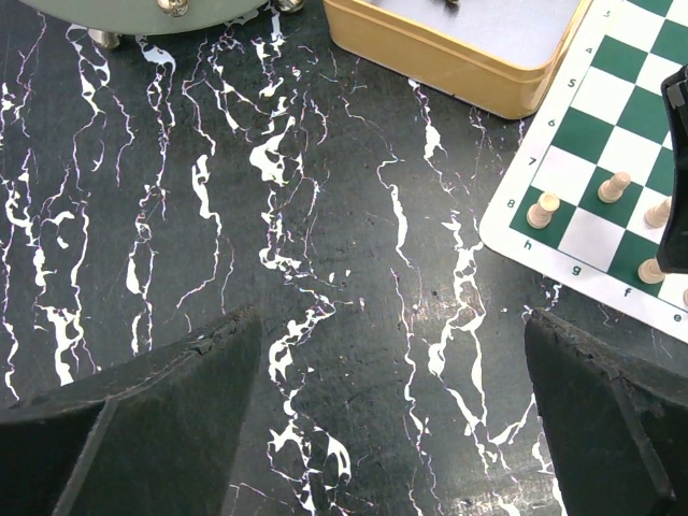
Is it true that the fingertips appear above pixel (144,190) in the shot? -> No.
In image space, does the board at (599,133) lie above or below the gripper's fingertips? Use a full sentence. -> In the image, the board at (599,133) is above the gripper's fingertips.
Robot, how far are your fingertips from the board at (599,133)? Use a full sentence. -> From the fingertips, the distance to the board at (599,133) comes to 27.5 cm.
